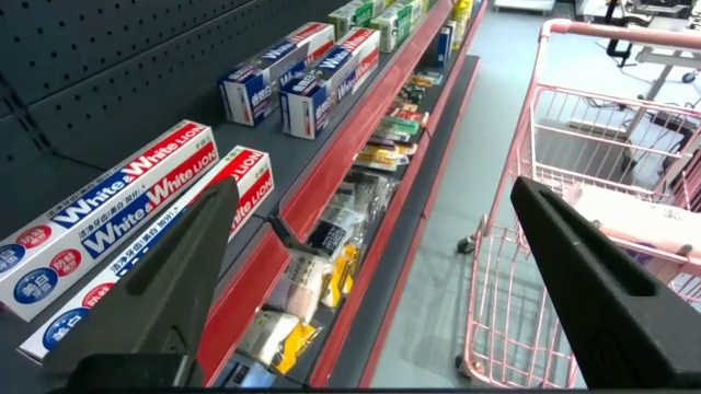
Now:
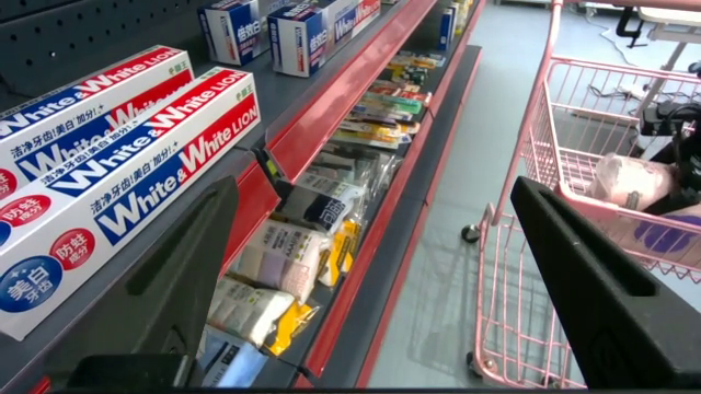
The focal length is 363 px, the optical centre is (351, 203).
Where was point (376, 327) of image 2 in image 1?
[375, 338]
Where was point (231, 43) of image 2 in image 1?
[246, 108]
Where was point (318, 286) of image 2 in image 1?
[320, 307]
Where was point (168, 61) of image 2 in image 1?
[195, 138]
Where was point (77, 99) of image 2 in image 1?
[125, 183]
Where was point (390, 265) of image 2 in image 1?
[389, 277]
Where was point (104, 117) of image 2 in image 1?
[146, 194]
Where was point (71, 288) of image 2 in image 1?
hidden
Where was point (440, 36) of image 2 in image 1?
[438, 54]
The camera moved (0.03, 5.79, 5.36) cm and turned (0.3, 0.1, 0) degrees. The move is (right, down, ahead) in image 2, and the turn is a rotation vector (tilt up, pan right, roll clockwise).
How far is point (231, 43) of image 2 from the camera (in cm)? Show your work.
In image 1: (246, 108)
Lens distortion: small
Corrected for the turn = (246, 108) rotated by (-0.3, -0.1, 0) degrees = (245, 110)
Disparity in y = 110 - 43 = 67 px
Pixels from centre = 110 - 203 = -93 px
Depth = (focal length · move down - pixels from centre · move ahead) / disparity = (363 · 5.79 - (-93) · 5.36) / 67 = (2101.77 - (-498.48)) / 67 = 2600.25 / 67 = 38.8 cm
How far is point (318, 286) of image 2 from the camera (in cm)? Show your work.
In image 1: (320, 307)
Lens distortion: small
Corrected for the turn = (320, 307) rotated by (-0.3, -0.1, 0) degrees = (319, 309)
Disparity in y = 309 - 286 = 23 px
Pixels from centre = 309 - 203 = 106 px
Depth = (focal length · move down - pixels from centre · move ahead) / disparity = (363 · 5.79 - 106 · 5.36) / 23 = (2101.77 - 568.16) / 23 = 1533.61 / 23 = 66.7 cm
